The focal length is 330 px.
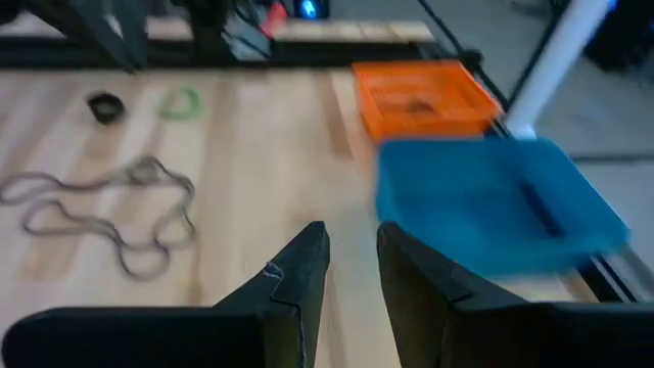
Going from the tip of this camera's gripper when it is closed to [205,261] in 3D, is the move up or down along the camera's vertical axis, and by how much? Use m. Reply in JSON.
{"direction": "down", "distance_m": 0.050}

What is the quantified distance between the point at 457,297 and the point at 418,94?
0.44 metres

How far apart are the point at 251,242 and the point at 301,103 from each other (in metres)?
0.23

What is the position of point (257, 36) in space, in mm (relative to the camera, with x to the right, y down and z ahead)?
(-104, -221, 504)

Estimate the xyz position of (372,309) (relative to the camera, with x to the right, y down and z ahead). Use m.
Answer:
(0.038, 0.103, 0.268)

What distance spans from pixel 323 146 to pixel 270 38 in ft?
0.78

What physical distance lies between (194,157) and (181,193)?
5.3 centimetres

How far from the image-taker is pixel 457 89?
446 mm

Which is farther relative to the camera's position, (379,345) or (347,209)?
(347,209)

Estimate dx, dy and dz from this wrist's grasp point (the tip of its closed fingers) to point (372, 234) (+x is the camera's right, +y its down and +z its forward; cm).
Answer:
(3.4, 3.2, 20.9)

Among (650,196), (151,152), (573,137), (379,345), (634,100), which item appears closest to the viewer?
(379,345)

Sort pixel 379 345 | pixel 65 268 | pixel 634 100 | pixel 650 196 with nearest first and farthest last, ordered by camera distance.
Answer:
pixel 379 345, pixel 65 268, pixel 650 196, pixel 634 100

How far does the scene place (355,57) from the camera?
1.721 ft

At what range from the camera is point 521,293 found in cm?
28.5

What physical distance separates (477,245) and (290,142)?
232 mm

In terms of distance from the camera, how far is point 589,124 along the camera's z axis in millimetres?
1977

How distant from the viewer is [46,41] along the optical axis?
0.49 metres

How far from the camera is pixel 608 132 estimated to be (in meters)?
1.93

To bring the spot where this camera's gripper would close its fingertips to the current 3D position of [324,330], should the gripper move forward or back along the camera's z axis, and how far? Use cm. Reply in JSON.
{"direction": "forward", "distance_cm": 14.5}

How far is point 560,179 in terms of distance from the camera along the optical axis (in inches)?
12.55

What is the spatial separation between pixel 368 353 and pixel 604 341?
23.6 cm

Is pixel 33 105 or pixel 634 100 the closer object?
pixel 33 105

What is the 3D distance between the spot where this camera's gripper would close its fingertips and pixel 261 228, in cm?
21.8

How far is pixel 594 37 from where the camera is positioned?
98.30 inches

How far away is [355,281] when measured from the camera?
28.4 cm

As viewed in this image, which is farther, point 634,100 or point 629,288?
point 634,100

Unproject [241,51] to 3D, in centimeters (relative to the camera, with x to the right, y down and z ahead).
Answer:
(-12.5, -19.4, 49.5)
